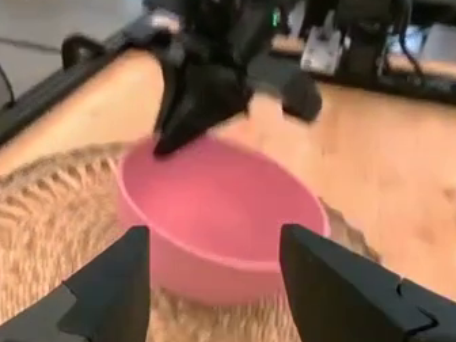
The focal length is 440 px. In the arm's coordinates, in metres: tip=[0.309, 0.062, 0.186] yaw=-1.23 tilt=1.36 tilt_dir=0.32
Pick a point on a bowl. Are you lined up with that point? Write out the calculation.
Bowl: at (208, 208)
Spot straight below the gripper: below the image
Gap right in the image ~ 0.029 m
Gap up in the image ~ 0.203 m
Image right, in the arm's axes = (cos(yaw), sin(yaw)) = (cos(-1.23), sin(-1.23)) = (0.334, -0.942)
Image up, in the arm's axes = (-sin(yaw), cos(yaw)) = (0.942, 0.334)
Move = gap right * image right + gap up * image up = 0.029 * (0.334, -0.942) + 0.203 * (0.942, 0.334) = (0.201, 0.040) m
Target = tip + move = (0.309, 0.062) + (0.201, 0.040) = (0.510, 0.102) m
Length of the move = sqrt(0.201**2 + 0.040**2) = 0.205 m
Lined up (within 0.02 m)? 0.205 >= 0.02, so no
